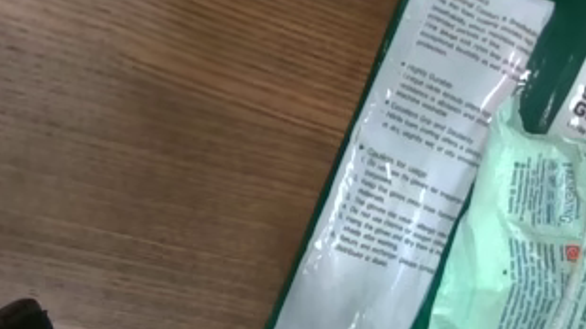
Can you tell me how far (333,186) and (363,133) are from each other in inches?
0.85

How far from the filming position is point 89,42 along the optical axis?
22.7cm

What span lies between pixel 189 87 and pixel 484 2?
11.3 cm

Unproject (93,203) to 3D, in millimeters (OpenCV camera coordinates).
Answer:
(-70, 13, 232)

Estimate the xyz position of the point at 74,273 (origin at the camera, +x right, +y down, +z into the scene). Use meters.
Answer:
(-0.076, 0.038, 0.234)

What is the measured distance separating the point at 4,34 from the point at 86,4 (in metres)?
0.029

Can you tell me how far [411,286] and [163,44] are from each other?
0.415ft

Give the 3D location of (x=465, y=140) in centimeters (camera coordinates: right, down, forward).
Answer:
(6.4, -0.9, 22.0)

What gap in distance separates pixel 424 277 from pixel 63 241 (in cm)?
13.0

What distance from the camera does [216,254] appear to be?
0.235 meters

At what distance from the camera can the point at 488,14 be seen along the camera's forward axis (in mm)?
216

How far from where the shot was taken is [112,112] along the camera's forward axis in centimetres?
22.9

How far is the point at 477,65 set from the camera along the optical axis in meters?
0.216

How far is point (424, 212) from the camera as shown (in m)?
0.223

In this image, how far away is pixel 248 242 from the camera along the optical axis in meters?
0.235

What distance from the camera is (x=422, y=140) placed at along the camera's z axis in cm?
21.9

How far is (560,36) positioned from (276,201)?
0.405 ft

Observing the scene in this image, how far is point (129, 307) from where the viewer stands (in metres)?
0.235
